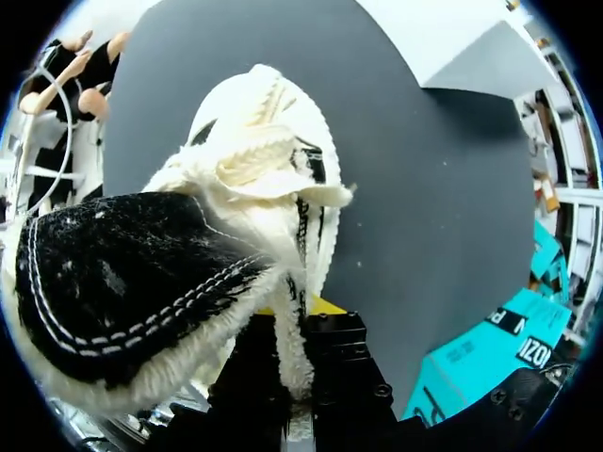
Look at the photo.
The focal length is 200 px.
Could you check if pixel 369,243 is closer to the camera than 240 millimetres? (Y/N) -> Y
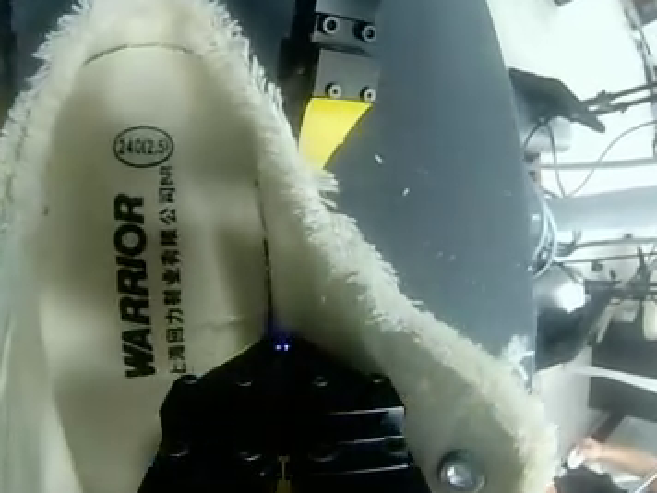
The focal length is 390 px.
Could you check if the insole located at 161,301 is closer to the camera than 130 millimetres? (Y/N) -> Y
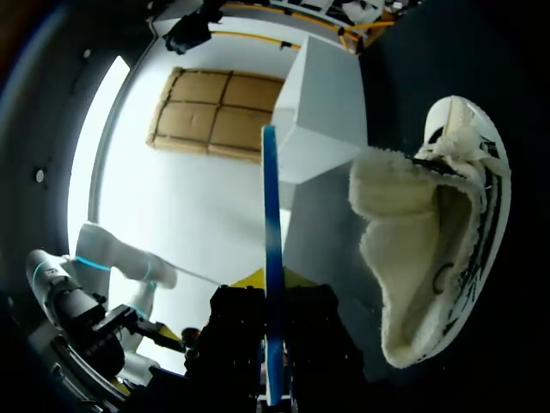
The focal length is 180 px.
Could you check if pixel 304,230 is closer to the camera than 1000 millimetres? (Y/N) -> Y
